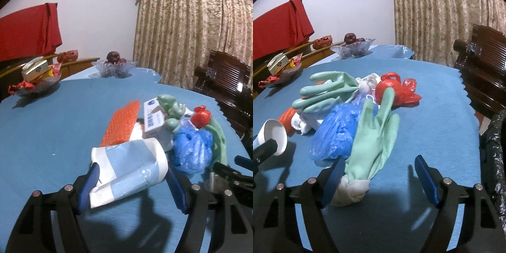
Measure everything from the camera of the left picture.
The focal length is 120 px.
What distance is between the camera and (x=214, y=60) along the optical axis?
46.90 inches

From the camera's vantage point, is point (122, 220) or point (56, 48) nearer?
point (122, 220)

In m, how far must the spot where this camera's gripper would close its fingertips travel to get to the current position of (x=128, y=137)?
0.053

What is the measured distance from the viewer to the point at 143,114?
303mm

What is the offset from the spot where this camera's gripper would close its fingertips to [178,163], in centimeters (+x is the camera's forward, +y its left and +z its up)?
(3.2, -7.2, -1.4)

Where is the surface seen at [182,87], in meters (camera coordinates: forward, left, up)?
(1.944, -1.016, 0.736)

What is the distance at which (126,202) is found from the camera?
5.09 inches

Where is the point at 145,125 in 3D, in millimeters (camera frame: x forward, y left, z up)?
(187, -30, 1)

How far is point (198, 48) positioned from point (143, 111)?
6.660ft

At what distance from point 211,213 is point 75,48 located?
1912mm

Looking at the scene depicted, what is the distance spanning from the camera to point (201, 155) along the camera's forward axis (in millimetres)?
148

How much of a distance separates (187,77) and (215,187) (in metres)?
2.166

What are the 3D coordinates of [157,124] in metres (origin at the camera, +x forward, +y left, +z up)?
(0.174, -0.047, 0.003)

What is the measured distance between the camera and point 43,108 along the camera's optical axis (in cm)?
33.0

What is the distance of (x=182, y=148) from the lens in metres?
0.165

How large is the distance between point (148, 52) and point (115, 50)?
2.164 ft

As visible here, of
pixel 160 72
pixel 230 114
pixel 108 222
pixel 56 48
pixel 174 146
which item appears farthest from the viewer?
pixel 160 72

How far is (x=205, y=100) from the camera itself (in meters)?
0.411

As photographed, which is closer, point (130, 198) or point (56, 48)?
point (130, 198)

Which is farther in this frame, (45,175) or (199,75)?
(199,75)

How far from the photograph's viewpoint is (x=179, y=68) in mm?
1810

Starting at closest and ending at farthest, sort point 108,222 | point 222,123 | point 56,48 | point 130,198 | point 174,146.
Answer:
1. point 108,222
2. point 130,198
3. point 174,146
4. point 222,123
5. point 56,48

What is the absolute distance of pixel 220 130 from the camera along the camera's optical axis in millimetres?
170

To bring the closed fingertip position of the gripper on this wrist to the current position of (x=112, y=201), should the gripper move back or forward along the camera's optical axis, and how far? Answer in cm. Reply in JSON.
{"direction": "back", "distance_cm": 4.9}

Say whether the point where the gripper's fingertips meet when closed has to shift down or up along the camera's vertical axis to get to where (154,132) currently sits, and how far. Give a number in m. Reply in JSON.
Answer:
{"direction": "up", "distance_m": 0.033}

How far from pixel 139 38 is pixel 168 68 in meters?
0.912

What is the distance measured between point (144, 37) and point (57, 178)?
8.585ft
